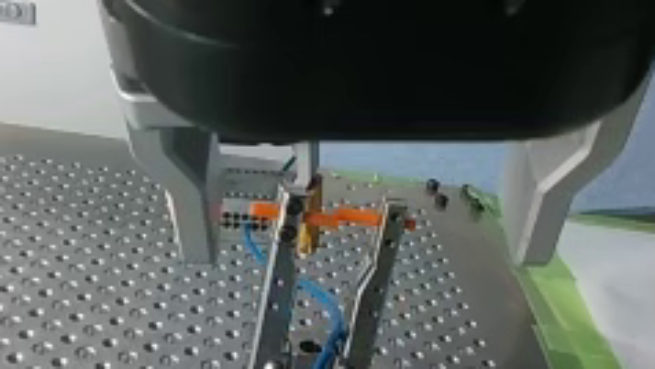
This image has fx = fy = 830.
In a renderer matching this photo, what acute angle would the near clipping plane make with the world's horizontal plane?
69 degrees
